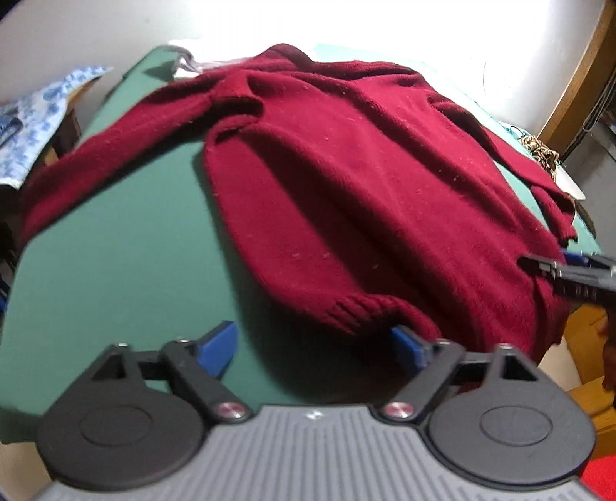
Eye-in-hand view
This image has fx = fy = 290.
Please report the distance between the lens and the green table located at (116, 270).
roughly 164 mm
500 mm: is the surface at (308, 98) farther than that from the camera?
no
Need depth of the surface at (336, 59) from the camera.
roughly 540 mm
How far into the scene is the surface at (242, 174), counting from the camera?
roughly 226 mm
Please report the distance between the lens and the surface at (132, 344).
roughly 140 mm
Not the pixel distance, the real one: how far is the green table located at (116, 270) from the surface at (132, 344)?
roughly 57 mm
Is the surface at (506, 420) in front of the surface at (305, 187), as seen from the camera?
yes
